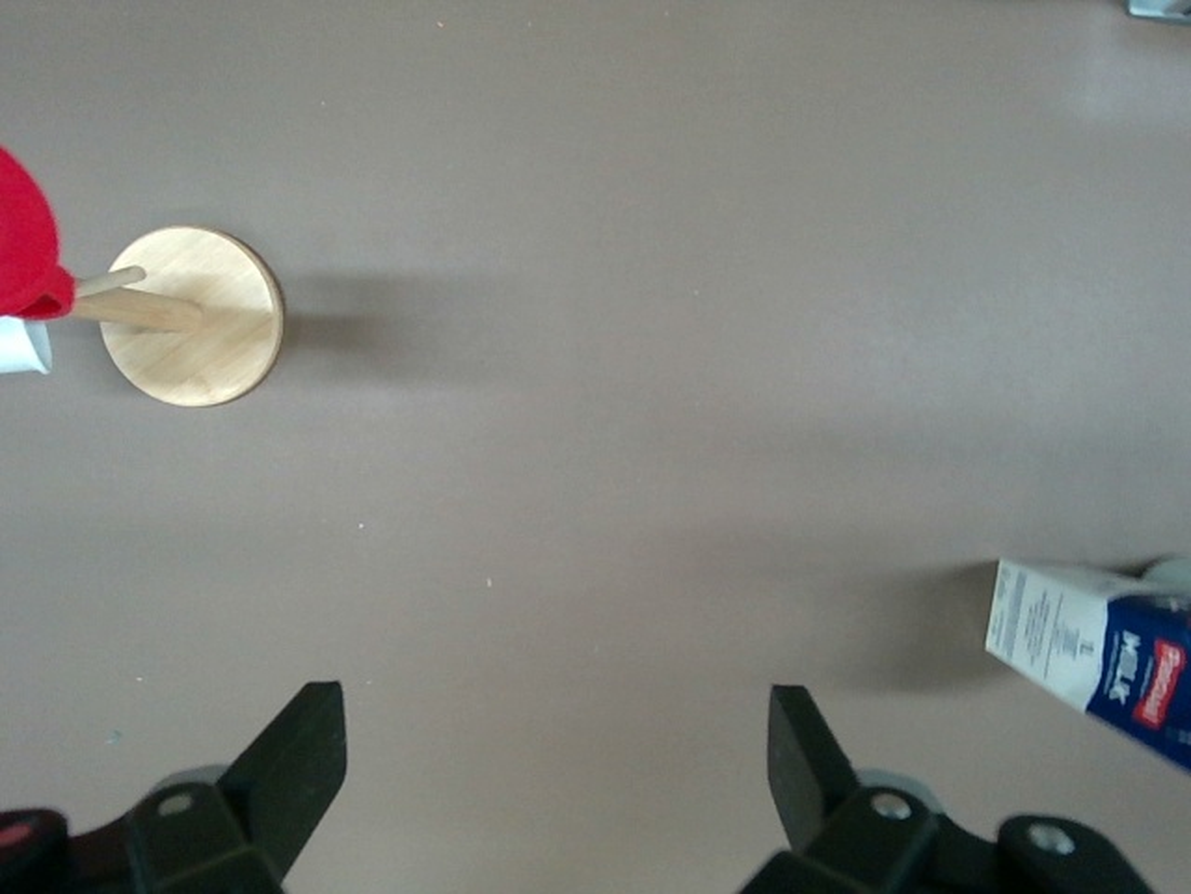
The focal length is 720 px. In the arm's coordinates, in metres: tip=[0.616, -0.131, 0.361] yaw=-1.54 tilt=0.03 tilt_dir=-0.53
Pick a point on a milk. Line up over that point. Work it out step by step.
Milk: pixel (1097, 652)
Going straight down, the gripper lands at: (580, 509)
Offset right in the picture ≈ 0.313 m
Offset up in the picture ≈ -0.080 m
Picture right, in the arm's axes = (cos(yaw), sin(yaw)) = (cos(-1.54), sin(-1.54)) = (0.031, -1.000)
Picture up, in the arm's axes = (-sin(yaw), cos(yaw)) = (1.000, 0.031)
Move = offset right × picture right + offset up × picture up = 0.313 × (0.031, -1.000) + (-0.080) × (1.000, 0.031) = (-0.070, -0.315) m
Goal = tip + move = (0.616, -0.131) + (-0.070, -0.315) = (0.546, -0.446) m
Distance to move = √((-0.070)² + (-0.315)²) = 0.323 m
Already lined up (within 0.02 m)? 0.323 ≥ 0.02, so no
